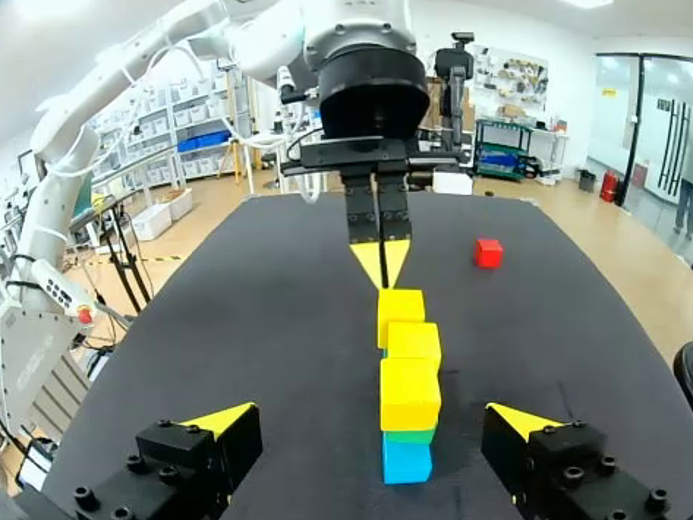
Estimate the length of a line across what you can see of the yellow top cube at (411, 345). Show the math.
True span ≈ 3.1 cm
Edges: (387, 345), (439, 347)
Apparent span = √((439 − 387)² + (347 − 345)²) = 52 px
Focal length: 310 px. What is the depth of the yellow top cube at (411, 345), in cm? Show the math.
Distance from the camera = focal length × true span ÷ apparent span = 310 × 3.1 ÷ 52 = 18.5 cm
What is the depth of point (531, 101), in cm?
340.4
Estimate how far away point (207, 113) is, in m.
3.30
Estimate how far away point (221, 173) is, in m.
3.90
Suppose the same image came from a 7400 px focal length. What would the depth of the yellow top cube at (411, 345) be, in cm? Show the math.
Distance from the camera = focal length × true span ÷ apparent span = 7400 × 3.1 ÷ 52 = 441.2 cm
